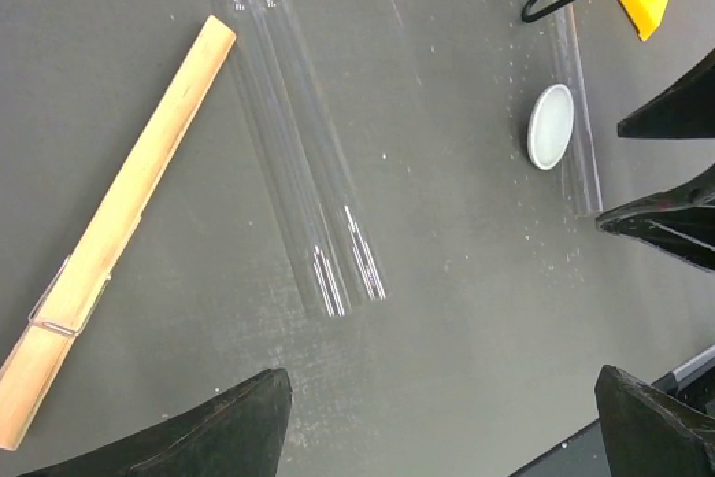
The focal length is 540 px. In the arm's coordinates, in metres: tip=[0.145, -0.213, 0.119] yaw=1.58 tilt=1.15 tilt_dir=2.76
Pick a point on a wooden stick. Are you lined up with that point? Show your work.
Wooden stick: at (21, 385)
Where the gripper would land if it went straight down: (282, 383)
Gap right in the image ≈ -0.092 m
Gap up in the image ≈ -0.001 m
Image right, in the arm's axes = (cos(yaw), sin(yaw)) = (cos(1.58), sin(1.58)) = (-0.009, 1.000)
Image up, in the arm's axes = (-sin(yaw), cos(yaw)) = (-1.000, -0.009)
Move = gap right × image right + gap up × image up = -0.092 × (-0.009, 1.000) + (-0.001) × (-1.000, -0.009) = (0.002, -0.092) m
Goal = tip + move = (0.145, -0.213) + (0.002, -0.092) = (0.147, -0.305) m
Distance to move = √(0.002² + (-0.092)²) = 0.092 m
Lined up (within 0.02 m)? 0.092 ≥ 0.02, so no
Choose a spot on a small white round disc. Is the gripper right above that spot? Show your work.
Small white round disc: at (549, 129)
Where the gripper would land if it went straight down: (282, 383)
Gap right in the image ≈ 0.165 m
Gap up in the image ≈ 0.161 m
Image right, in the arm's axes = (cos(yaw), sin(yaw)) = (cos(1.58), sin(1.58)) = (-0.009, 1.000)
Image up, in the arm's axes = (-sin(yaw), cos(yaw)) = (-1.000, -0.009)
Move = gap right × image right + gap up × image up = 0.165 × (-0.009, 1.000) + 0.161 × (-1.000, -0.009) = (-0.162, 0.164) m
Goal = tip + move = (0.145, -0.213) + (-0.162, 0.164) = (-0.017, -0.049) m
Distance to move = √((-0.162)² + 0.164²) = 0.231 m
Lined up (within 0.02 m)? 0.231 ≥ 0.02, so no
